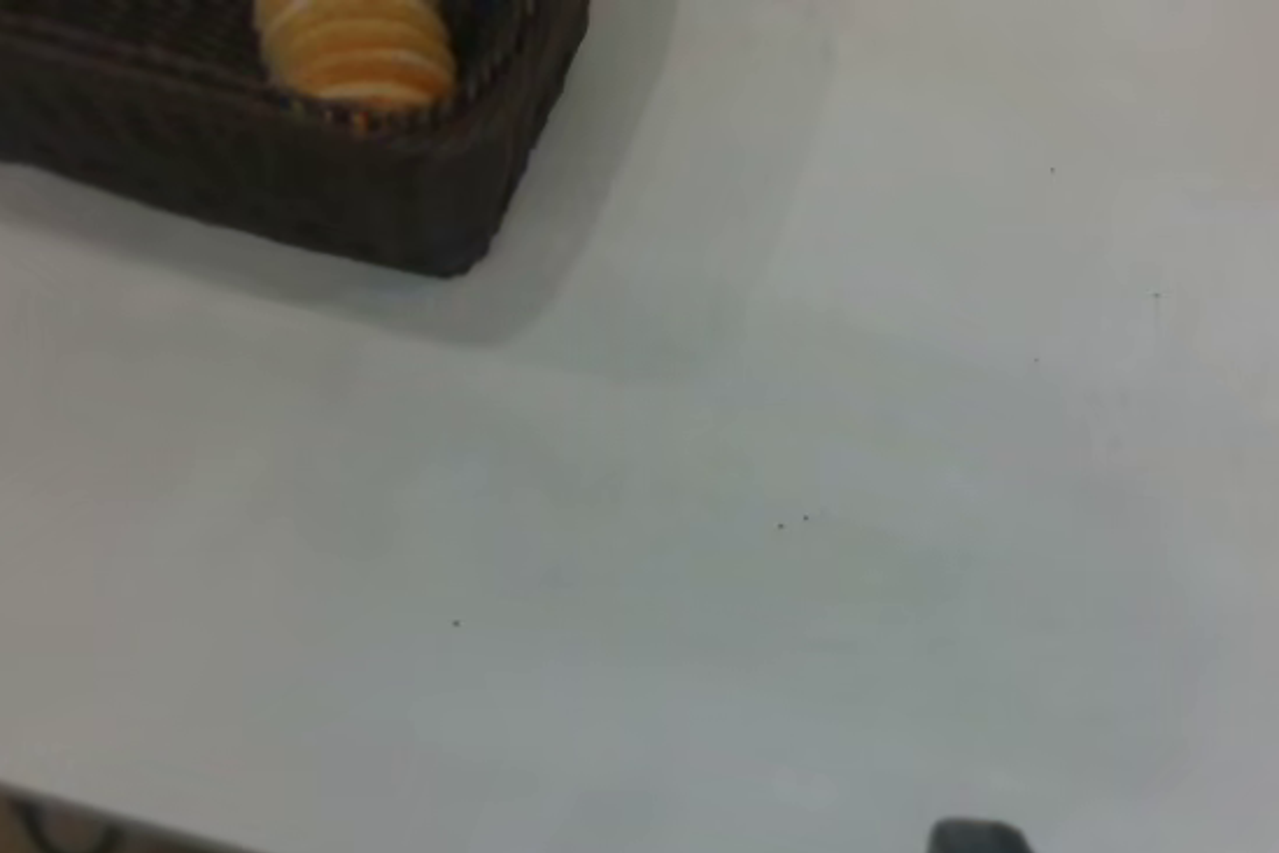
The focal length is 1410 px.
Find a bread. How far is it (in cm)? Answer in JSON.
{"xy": [359, 52], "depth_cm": 47.6}
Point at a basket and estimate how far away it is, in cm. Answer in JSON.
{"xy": [143, 99], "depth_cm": 45.1}
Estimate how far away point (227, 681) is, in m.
0.450
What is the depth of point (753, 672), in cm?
45.0
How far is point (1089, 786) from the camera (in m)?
0.434
